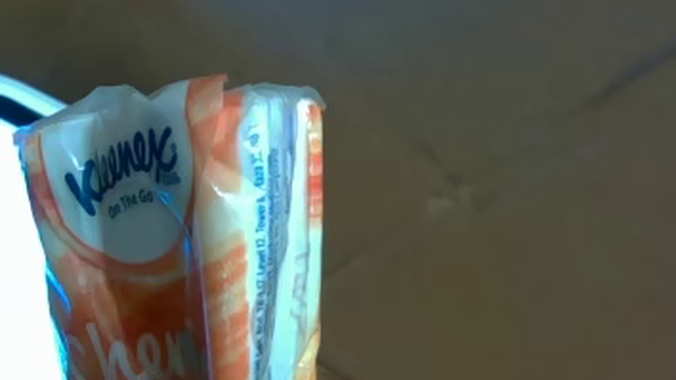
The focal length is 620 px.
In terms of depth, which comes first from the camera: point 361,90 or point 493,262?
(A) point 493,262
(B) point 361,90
(B)
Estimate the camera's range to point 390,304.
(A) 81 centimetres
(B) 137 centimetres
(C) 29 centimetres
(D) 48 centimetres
(C)
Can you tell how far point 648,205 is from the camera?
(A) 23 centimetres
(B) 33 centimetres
(A)
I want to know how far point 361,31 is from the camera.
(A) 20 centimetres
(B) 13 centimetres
(A)
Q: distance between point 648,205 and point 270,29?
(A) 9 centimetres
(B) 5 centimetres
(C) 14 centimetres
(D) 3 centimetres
(C)
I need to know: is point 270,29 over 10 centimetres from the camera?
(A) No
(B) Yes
(B)
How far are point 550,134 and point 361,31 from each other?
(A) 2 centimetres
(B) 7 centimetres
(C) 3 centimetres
(B)
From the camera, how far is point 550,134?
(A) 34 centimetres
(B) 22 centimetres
(B)
